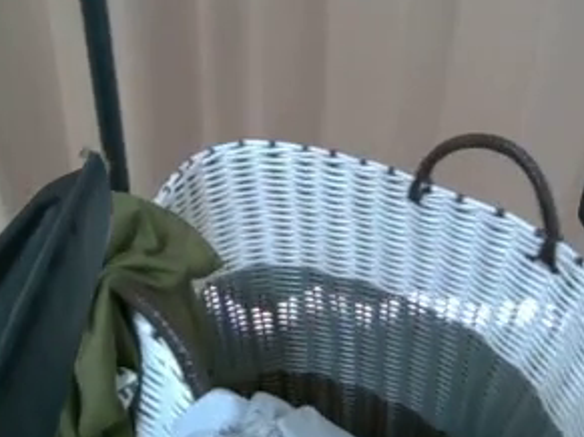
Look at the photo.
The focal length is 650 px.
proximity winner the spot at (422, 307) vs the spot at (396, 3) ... the spot at (422, 307)
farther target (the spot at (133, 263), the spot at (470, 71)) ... the spot at (470, 71)
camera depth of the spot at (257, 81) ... 82.3 centimetres
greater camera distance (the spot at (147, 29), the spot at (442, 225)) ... the spot at (147, 29)
